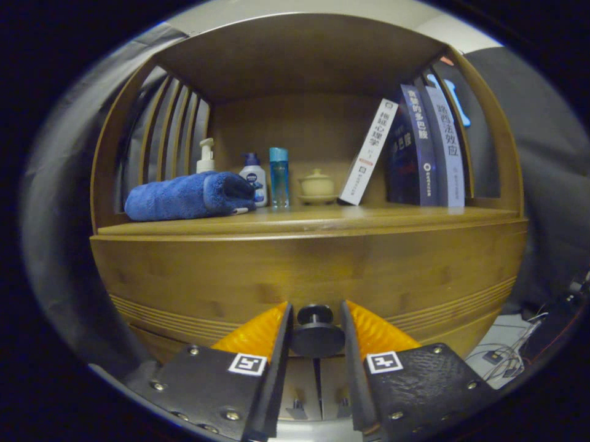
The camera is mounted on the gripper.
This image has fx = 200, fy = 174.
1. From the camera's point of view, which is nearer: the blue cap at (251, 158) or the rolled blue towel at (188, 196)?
That's the rolled blue towel.
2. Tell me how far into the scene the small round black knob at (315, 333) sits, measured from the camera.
Maybe 4.1 in.
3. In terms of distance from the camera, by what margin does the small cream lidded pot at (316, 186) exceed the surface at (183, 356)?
12.7 in more distance.
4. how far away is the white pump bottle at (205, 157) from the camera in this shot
15.5 in from the camera.
